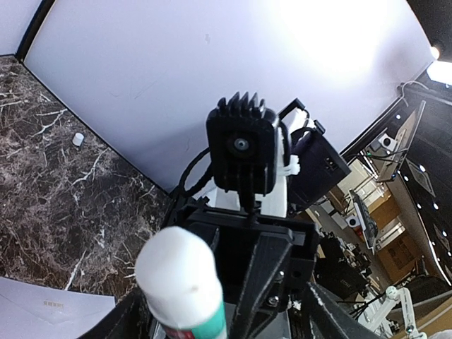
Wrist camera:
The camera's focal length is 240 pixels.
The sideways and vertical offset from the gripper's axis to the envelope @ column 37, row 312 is 0.262 meters left and 0.191 meters down.
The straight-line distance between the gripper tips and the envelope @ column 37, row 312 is 0.331 meters.
